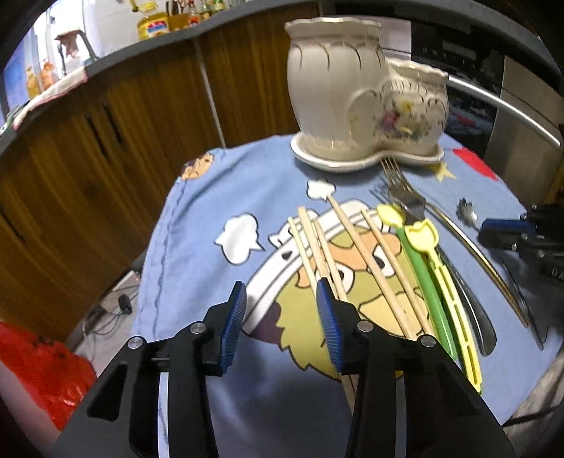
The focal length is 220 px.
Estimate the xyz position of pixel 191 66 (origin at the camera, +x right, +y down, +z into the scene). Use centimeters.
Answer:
(-31.7, -58.4, 54.5)

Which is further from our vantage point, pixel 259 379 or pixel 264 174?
pixel 264 174

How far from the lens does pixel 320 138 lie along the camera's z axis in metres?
0.18

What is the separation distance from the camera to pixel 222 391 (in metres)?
0.10

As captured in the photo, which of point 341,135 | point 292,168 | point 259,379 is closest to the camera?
point 259,379

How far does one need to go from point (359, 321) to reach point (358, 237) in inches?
3.32

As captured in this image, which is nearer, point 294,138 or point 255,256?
point 255,256

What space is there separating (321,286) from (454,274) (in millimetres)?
105

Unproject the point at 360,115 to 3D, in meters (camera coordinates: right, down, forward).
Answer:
(0.063, -0.095, 0.149)

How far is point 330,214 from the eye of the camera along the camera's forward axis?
0.582ft

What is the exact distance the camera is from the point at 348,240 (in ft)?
0.52

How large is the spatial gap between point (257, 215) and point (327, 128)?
96 millimetres

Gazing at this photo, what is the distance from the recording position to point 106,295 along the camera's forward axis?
0.62m

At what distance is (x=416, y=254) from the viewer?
13.4 cm

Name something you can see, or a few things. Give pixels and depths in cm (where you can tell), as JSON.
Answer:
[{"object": "red plastic bag", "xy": [39, 369]}, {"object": "cream two-pot ceramic holder", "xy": [334, 88], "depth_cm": 13.3}]

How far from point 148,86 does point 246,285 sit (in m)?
0.71

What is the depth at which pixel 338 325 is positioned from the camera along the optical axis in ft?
0.26

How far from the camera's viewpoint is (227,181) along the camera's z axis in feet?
0.70
